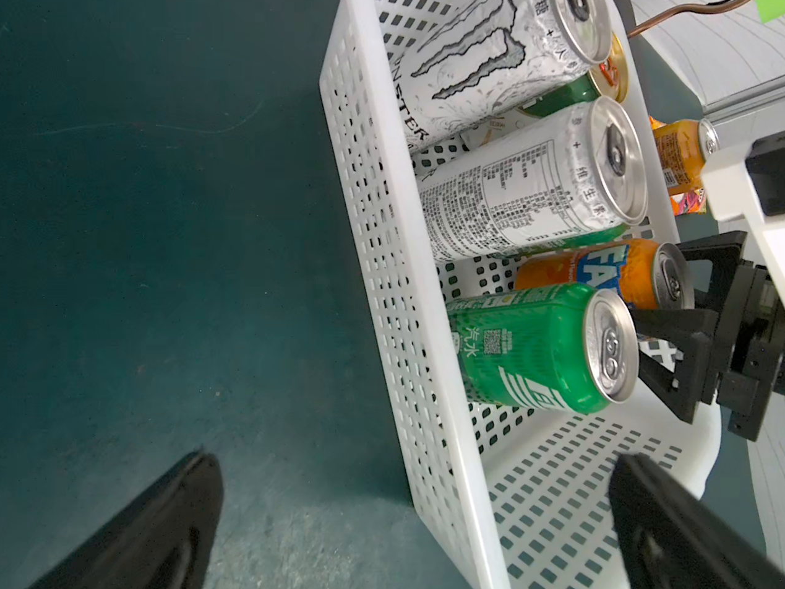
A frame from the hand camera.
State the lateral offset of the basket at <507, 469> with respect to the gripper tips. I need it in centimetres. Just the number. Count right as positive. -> +6.4
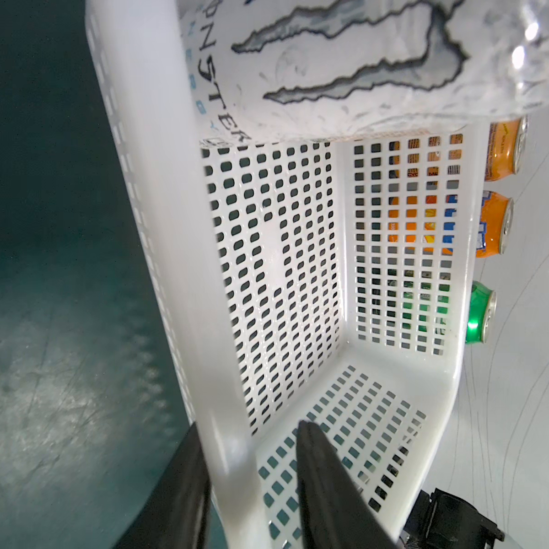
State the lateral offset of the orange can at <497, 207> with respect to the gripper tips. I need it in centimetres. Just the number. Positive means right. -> +22.8
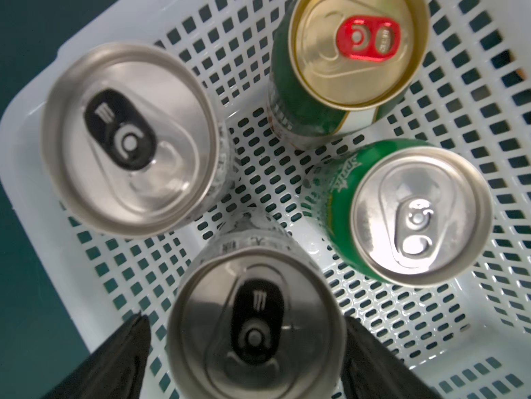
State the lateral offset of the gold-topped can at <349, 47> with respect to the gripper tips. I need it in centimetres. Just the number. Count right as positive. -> +4.2
